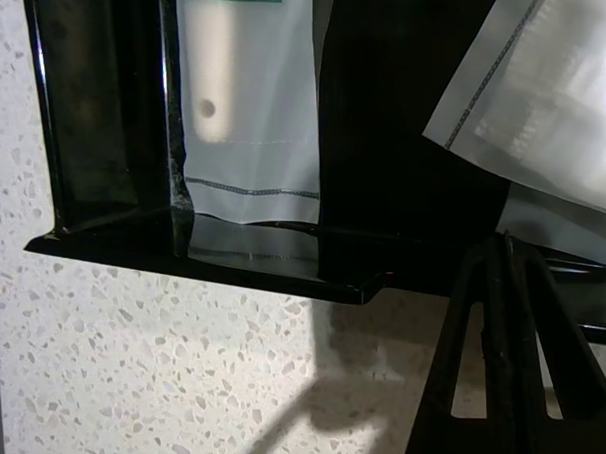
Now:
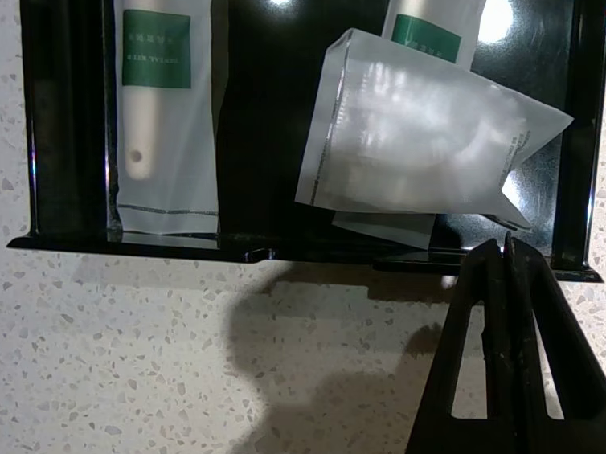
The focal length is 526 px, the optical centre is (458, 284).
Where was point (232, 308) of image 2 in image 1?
[320, 327]
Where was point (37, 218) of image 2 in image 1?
[63, 210]
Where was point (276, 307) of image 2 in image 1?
[378, 332]
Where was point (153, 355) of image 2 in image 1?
[224, 372]
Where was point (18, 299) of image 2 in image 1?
[70, 285]
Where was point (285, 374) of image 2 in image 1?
[385, 417]
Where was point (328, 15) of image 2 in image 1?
out of view
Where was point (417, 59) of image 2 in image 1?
out of view
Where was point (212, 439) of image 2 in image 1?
out of view
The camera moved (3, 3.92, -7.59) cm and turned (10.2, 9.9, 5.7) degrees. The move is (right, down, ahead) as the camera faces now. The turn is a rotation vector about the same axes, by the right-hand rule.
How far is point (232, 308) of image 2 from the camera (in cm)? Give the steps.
Match in image 1: (320, 327)
Lens distortion: small
Corrected for the turn = (320, 327) rotated by (-10.2, -9.9, -5.7) degrees = (221, 450)
Parallax in y = 450 - 308 = 142 px
Pixels from centre = 450 - 284 = 166 px
Depth = (focal length * move down - pixels from centre * move ahead) / parallax = (526 * 3.92 - 166 * (-7.59)) / 142 = (2061.92 - (-1259.94)) / 142 = 3321.86 / 142 = 23.4 cm
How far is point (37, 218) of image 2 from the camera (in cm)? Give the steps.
Match in image 1: (63, 210)
Lens distortion: small
Corrected for the turn = (63, 210) rotated by (-10.2, -9.9, -5.7) degrees = (-102, 351)
Parallax in x = -102 - 37 = -139 px
Pixels from centre = -102 - 458 = -560 px
Depth = (focal length * move right - pixels from centre * move ahead) / parallax = (526 * 3 - (-560) * (-7.59)) / (-139) = (1578 - 4250.4) / (-139) = -2672.4 / (-139) = 19.2 cm
